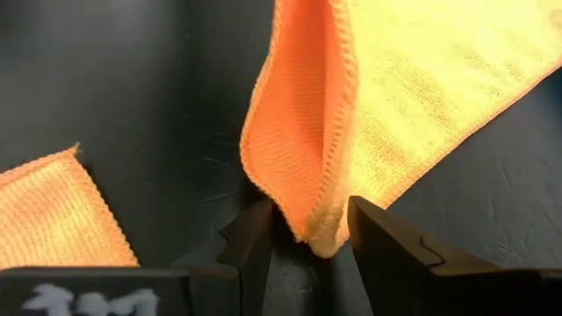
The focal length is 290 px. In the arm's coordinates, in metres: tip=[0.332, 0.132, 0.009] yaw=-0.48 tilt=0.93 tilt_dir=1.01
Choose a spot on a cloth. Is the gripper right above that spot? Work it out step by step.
Cloth: at (59, 228)
Spot straight below the gripper: (310, 207)
Offset right in the image ≈ -0.085 m
Offset up in the image ≈ -0.012 m
Image right, in the arm's axes = (cos(yaw), sin(yaw)) = (cos(-0.48), sin(-0.48)) = (0.887, -0.462)
Image up, in the arm's axes = (-sin(yaw), cos(yaw)) = (0.462, 0.887)
Move = offset right · image right + offset up · image up = -0.085 · (0.887, -0.462) + (-0.012) · (0.462, 0.887) = (-0.081, 0.029) m
New position = tip + move = (0.332, 0.132) + (-0.081, 0.029) = (0.251, 0.161) m
Distance to move = √((-0.081)² + 0.029²) = 0.086 m
Lined up (within 0.02 m)? 0.086 ≥ 0.02, so no
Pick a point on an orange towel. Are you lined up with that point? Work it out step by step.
Orange towel: at (391, 75)
Spot straight below the gripper: (310, 207)
Offset right in the image ≈ 0.047 m
Offset up in the image ≈ 0.078 m
Image right, in the arm's axes = (cos(yaw), sin(yaw)) = (cos(-0.48), sin(-0.48)) = (0.887, -0.462)
Image up, in the arm's axes = (-sin(yaw), cos(yaw)) = (0.462, 0.887)
Move = offset right · image right + offset up · image up = 0.047 · (0.887, -0.462) + 0.078 · (0.462, 0.887) = (0.078, 0.047) m
New position = tip + move = (0.332, 0.132) + (0.078, 0.047) = (0.410, 0.179) m
Distance to move = √(0.078² + 0.047²) = 0.091 m
Lined up (within 0.02 m)? 0.091 ≥ 0.02, so no
